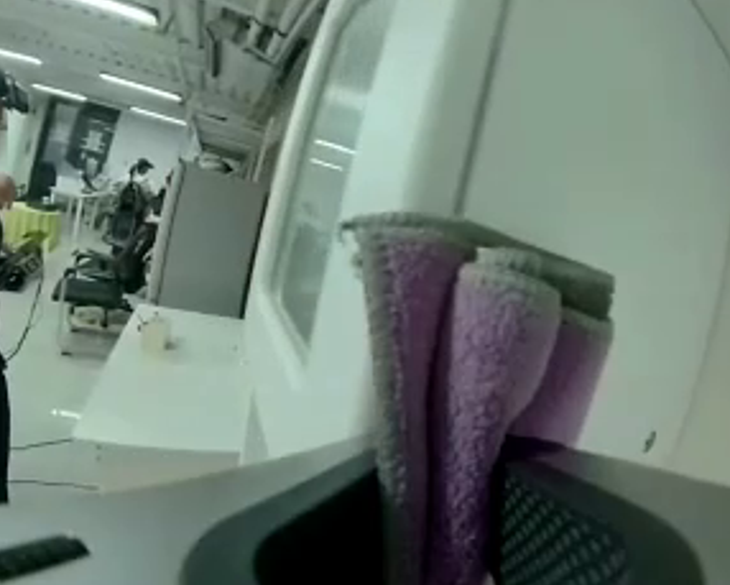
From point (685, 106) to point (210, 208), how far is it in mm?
2472

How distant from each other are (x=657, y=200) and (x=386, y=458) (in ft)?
0.563

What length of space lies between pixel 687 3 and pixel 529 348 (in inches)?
9.07

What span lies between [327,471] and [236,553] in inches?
1.25

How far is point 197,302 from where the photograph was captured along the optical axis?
2405 millimetres

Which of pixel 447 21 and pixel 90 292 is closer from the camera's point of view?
pixel 447 21

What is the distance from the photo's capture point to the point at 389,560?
3.67 inches

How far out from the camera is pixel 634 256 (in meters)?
0.150

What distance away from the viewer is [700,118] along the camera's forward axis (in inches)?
6.19

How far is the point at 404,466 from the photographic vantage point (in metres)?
0.090

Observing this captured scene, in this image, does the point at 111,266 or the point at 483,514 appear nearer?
the point at 483,514

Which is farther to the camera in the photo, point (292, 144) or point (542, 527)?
point (292, 144)

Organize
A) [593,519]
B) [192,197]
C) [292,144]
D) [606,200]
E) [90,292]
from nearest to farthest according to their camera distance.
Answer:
1. [593,519]
2. [606,200]
3. [292,144]
4. [192,197]
5. [90,292]

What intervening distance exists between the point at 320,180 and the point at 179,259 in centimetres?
233.1

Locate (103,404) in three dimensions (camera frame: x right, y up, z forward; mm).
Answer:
(-795, -346, 1091)

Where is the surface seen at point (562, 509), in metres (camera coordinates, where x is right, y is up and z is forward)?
(0.038, -0.045, 0.066)

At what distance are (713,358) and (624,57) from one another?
0.223m

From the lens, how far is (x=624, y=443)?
0.603ft

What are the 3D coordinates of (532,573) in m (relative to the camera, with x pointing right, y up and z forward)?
(0.036, -0.068, 0.076)

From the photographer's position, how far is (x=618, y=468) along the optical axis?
2.89 inches

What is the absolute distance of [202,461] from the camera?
104.8cm

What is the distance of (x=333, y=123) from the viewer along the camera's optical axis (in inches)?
9.92

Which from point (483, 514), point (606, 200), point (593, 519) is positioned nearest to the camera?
point (593, 519)
